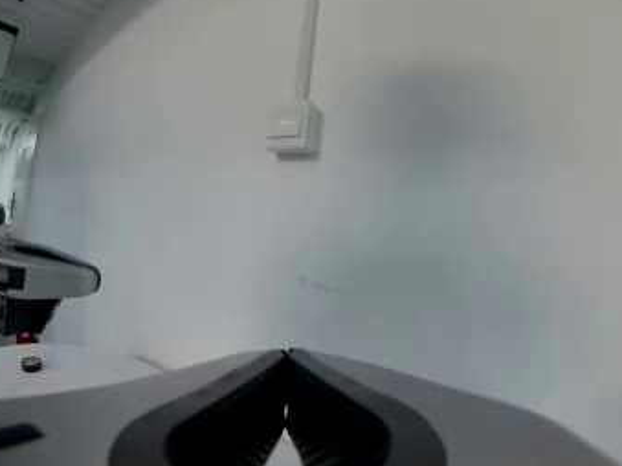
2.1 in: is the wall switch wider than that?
Yes

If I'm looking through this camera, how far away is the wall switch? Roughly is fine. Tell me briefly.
Somewhere near 18 in.

